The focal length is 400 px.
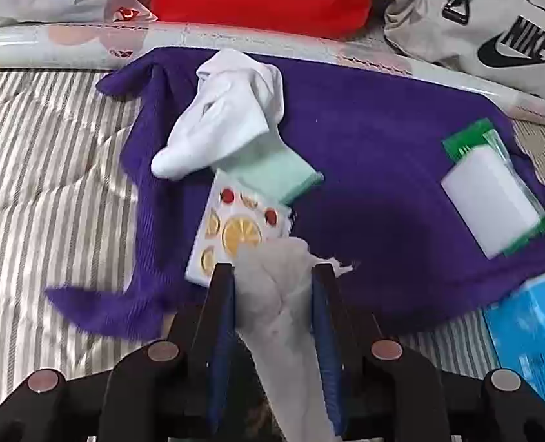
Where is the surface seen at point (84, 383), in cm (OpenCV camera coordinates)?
(-3.9, 3.5, 7.2)

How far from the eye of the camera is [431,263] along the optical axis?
281 mm

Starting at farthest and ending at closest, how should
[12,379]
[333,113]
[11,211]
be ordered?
1. [333,113]
2. [11,211]
3. [12,379]

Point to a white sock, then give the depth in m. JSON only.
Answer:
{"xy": [227, 115], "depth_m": 0.217}

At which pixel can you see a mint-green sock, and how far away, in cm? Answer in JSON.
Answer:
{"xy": [273, 172], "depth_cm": 26.8}

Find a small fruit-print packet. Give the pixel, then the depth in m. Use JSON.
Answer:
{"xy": [234, 230], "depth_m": 0.225}

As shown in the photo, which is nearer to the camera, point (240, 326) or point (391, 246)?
point (240, 326)

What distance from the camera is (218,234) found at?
21.9 cm

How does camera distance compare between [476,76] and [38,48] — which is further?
[476,76]

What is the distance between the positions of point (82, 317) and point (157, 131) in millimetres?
123

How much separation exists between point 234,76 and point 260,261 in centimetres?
14.7

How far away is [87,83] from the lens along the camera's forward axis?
0.941 ft

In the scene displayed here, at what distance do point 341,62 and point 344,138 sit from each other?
6.9 cm

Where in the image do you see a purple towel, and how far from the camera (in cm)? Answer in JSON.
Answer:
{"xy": [376, 140], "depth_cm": 33.0}

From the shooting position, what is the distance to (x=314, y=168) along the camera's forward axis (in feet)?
0.972

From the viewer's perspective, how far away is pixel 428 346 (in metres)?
0.253

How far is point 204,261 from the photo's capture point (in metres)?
0.210

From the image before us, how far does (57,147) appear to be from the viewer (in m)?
0.252

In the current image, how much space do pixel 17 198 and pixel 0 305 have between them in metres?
0.074

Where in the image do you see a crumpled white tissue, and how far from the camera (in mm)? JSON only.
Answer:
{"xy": [286, 308], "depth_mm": 117}

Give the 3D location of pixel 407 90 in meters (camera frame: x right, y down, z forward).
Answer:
(0.127, -0.120, 0.341)

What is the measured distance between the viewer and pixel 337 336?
0.084 metres
